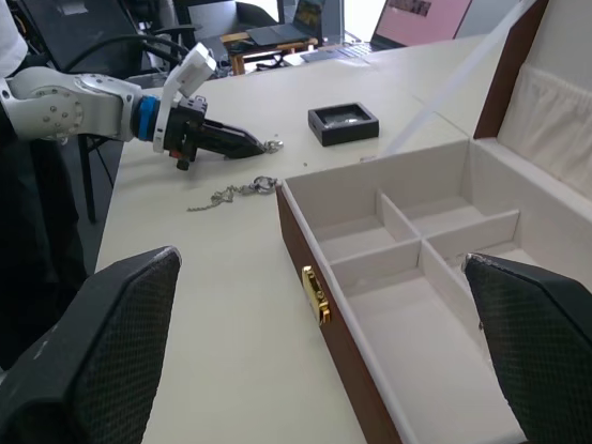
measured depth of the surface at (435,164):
346 millimetres
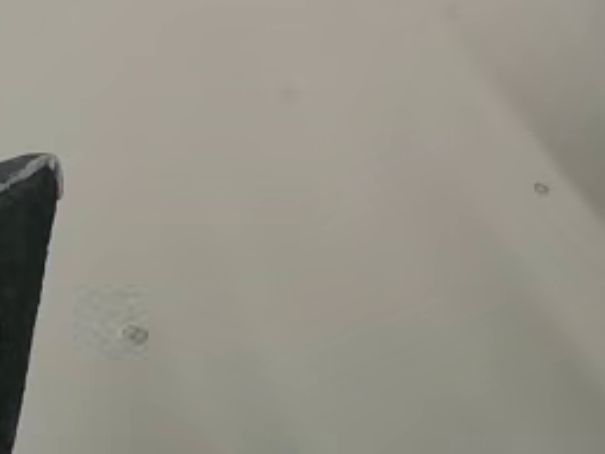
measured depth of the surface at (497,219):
205 millimetres
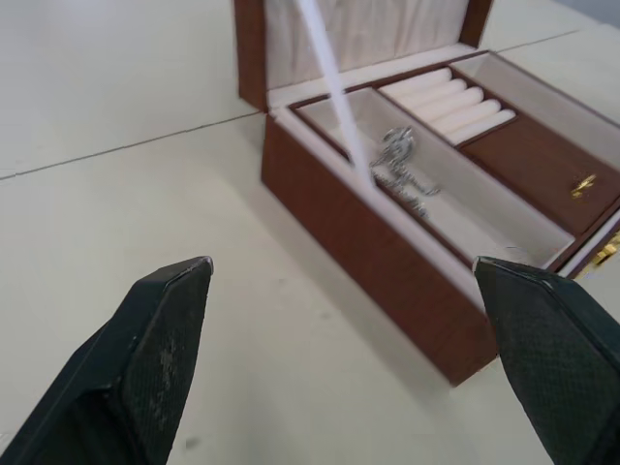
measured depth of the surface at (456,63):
297 millimetres
